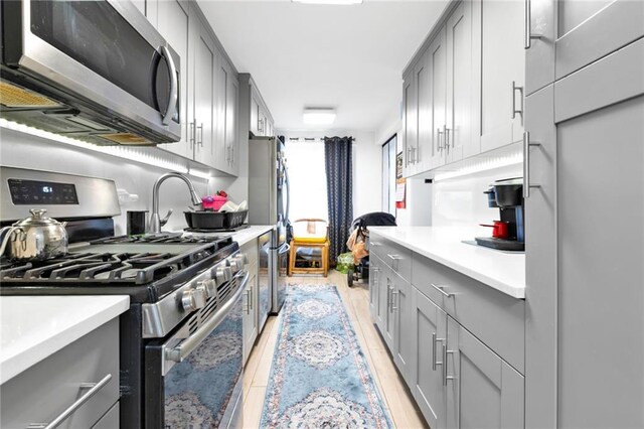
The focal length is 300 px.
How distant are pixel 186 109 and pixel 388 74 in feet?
6.75

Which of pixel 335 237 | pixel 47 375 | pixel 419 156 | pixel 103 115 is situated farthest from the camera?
pixel 335 237

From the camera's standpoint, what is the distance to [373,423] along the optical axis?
4.96 ft

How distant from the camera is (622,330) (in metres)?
0.54

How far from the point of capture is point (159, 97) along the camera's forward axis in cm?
124

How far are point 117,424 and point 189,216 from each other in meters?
1.74

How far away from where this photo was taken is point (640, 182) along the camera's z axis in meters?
0.51

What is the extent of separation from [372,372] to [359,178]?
3857 mm

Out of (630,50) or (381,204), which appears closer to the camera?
(630,50)

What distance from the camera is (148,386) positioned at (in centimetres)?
66

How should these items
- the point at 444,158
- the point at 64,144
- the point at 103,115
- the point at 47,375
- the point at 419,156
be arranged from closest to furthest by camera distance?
the point at 47,375
the point at 103,115
the point at 64,144
the point at 444,158
the point at 419,156

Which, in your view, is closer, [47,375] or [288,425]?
[47,375]

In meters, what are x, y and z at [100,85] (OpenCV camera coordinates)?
(-0.65, -0.38, 0.89)

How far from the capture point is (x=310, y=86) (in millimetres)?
3426

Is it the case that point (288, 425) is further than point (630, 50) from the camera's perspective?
Yes

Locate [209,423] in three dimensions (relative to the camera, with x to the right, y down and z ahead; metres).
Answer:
(-0.37, 0.68, 0.99)

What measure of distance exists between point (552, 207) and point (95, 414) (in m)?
1.03

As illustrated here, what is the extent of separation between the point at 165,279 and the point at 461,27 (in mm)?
2078

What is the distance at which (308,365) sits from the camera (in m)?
2.06

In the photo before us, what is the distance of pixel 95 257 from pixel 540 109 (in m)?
1.29

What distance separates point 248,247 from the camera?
2031mm

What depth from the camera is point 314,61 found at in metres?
2.84

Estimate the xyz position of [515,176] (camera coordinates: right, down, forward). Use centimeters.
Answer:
(114, -22, 178)
